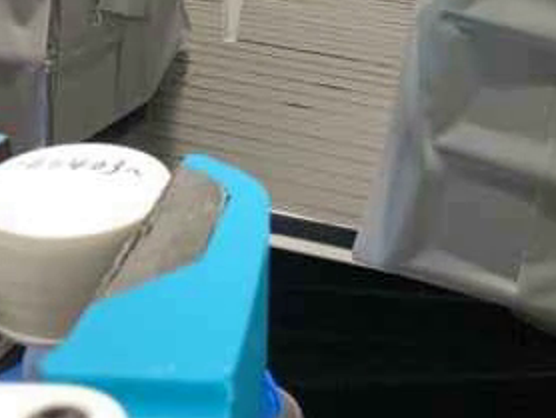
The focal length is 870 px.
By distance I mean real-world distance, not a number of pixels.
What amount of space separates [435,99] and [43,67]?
13.0 centimetres

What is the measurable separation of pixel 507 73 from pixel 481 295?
0.07m

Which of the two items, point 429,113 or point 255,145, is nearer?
point 429,113

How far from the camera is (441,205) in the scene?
23.2 cm

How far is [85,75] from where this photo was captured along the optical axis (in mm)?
301

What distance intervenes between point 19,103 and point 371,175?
4.84 inches

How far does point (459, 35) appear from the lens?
21.0 cm

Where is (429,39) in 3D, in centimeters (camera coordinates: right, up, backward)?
(3.8, 4.2, -21.3)

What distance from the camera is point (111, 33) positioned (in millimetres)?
308

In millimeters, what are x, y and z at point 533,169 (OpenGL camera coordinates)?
(65, 10, -219)

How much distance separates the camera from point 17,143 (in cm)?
29.4

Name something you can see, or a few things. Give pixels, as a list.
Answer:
- small white cap [69,197]

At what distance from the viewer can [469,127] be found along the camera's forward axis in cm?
22.0

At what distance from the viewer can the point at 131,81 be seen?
0.33 meters

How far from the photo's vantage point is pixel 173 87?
38.8cm

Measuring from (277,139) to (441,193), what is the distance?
122mm
